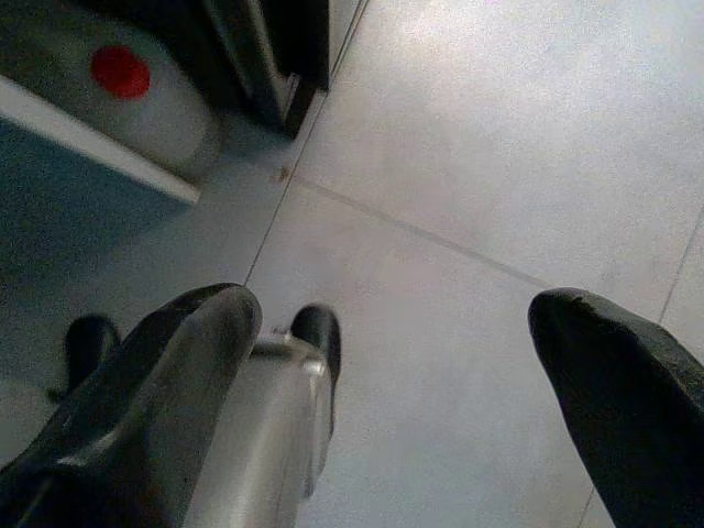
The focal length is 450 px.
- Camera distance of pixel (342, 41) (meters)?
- 0.630 meters from the camera.
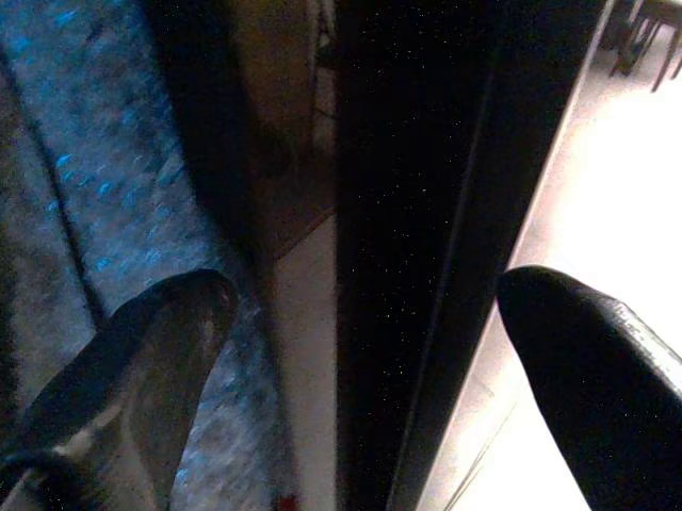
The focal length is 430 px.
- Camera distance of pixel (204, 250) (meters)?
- 0.108 meters from the camera.
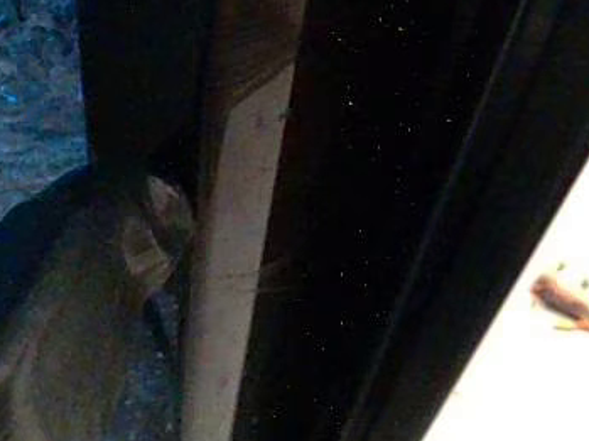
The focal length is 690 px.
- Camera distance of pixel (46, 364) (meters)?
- 0.065 meters from the camera.
